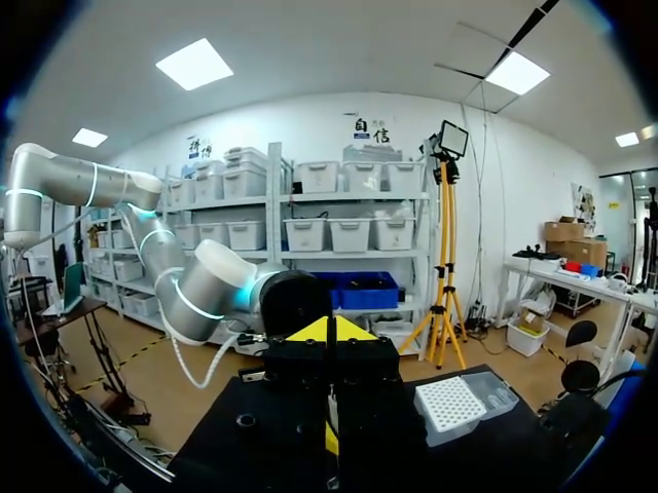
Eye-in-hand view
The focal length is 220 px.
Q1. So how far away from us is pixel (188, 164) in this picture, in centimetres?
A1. 212 centimetres.

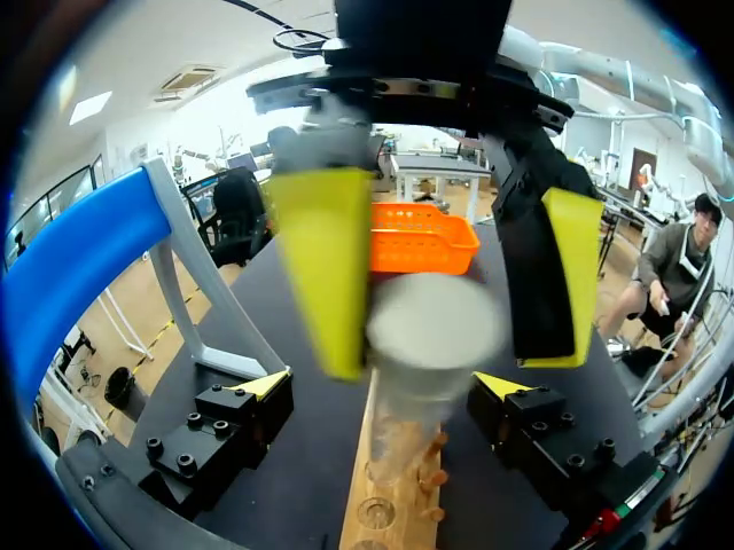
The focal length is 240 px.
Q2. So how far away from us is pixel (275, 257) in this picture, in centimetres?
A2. 51 centimetres.

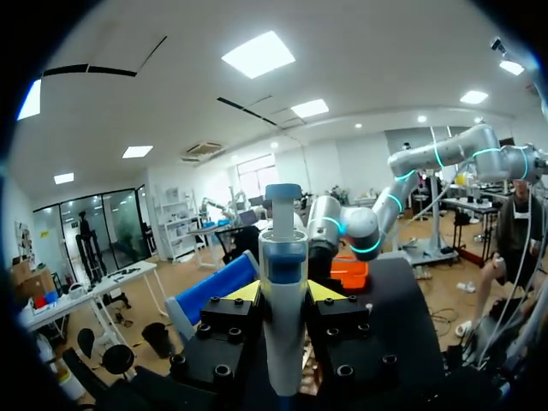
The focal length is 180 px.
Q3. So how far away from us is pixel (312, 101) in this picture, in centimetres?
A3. 263 centimetres.

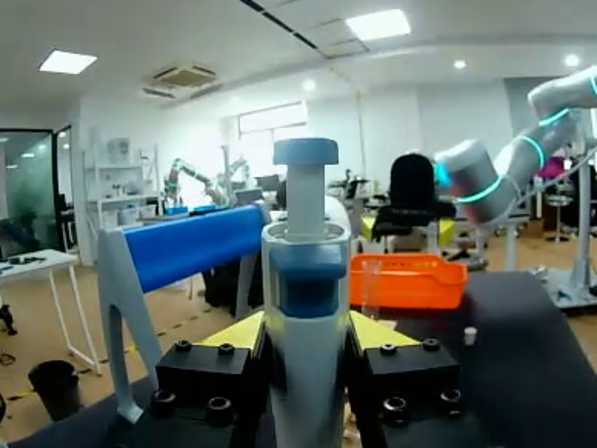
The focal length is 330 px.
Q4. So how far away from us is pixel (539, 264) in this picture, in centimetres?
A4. 279 centimetres.

